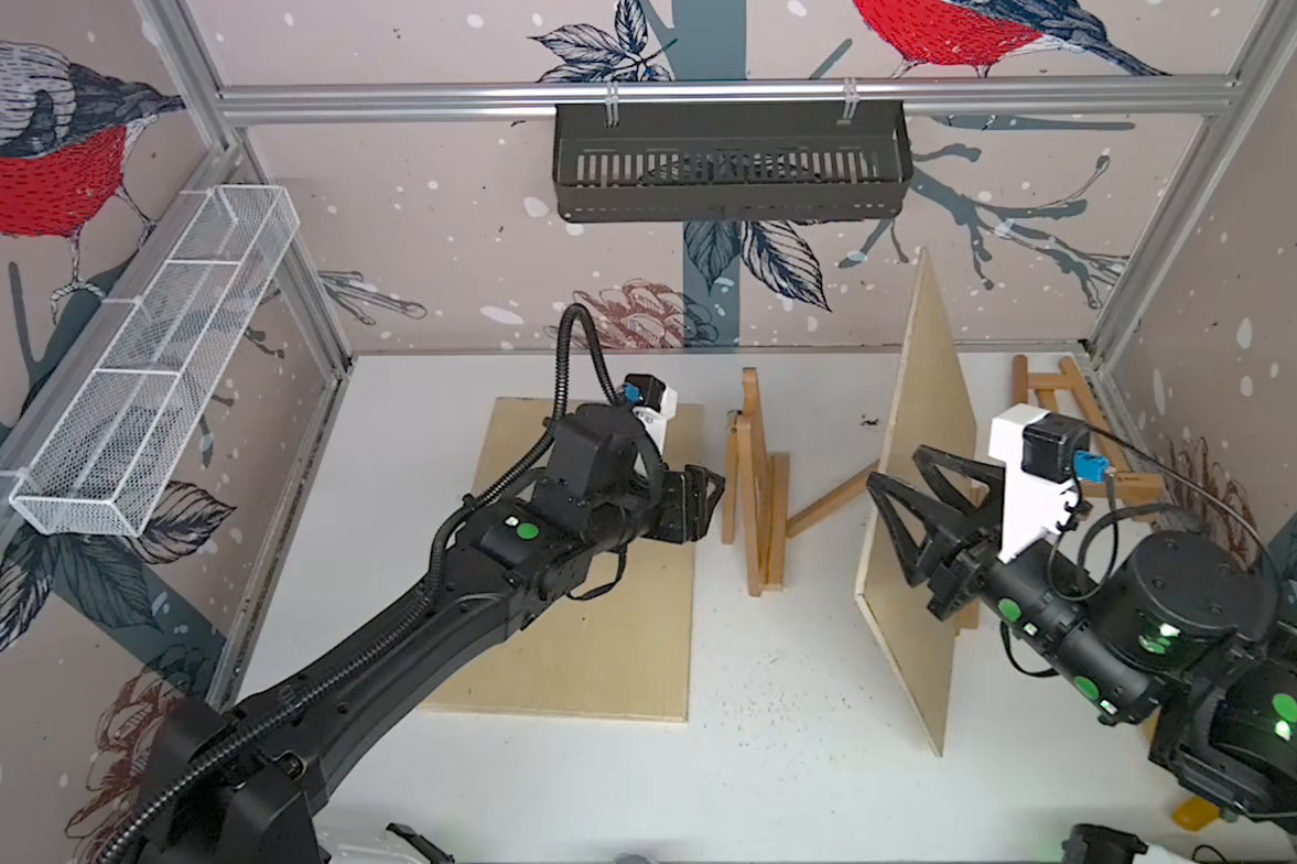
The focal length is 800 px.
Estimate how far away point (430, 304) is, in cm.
121.4
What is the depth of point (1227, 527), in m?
0.983
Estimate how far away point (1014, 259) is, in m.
1.151
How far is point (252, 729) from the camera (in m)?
0.430
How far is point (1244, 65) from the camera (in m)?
0.912
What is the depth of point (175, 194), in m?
0.897
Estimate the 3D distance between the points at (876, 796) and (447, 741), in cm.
45.8
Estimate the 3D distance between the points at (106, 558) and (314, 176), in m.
0.522
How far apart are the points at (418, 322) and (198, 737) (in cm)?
88.2
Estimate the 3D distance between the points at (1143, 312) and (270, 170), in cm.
122.4
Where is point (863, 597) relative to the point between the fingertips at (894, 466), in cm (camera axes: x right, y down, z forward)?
-1.1, 10.5, 5.0
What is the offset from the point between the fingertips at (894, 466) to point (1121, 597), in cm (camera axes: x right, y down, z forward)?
7.8, 6.0, -15.5
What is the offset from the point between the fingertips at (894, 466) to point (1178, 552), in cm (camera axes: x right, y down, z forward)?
10.5, 3.6, -15.9
